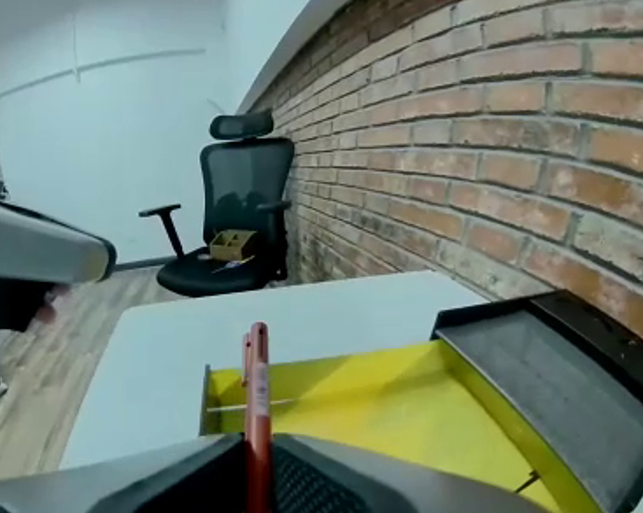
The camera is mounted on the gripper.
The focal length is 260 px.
the yellow box located at x=403, y=396 z distance from camera: 0.22m.
pixel x=237, y=249 z distance from camera: 1.20m.
pixel x=249, y=158 z distance from camera: 1.32m.
pixel x=398, y=450 z distance from camera: 0.17m.
pixel x=76, y=202 z distance from camera: 1.89m.
pixel x=139, y=172 z distance from camera: 2.11m.
less depth (pixel x=44, y=263 vs pixel x=86, y=217): Pixel x=44, y=263.
